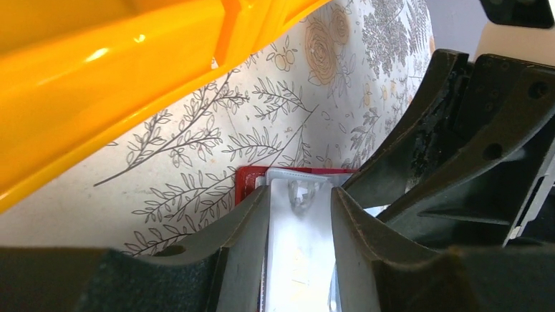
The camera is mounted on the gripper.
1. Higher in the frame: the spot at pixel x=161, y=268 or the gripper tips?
The gripper tips are higher in the frame.
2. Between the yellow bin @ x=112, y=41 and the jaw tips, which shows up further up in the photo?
In the photo, the yellow bin @ x=112, y=41 appears further up.
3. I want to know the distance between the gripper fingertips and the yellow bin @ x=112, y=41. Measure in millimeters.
Around 105 mm, I'd say.
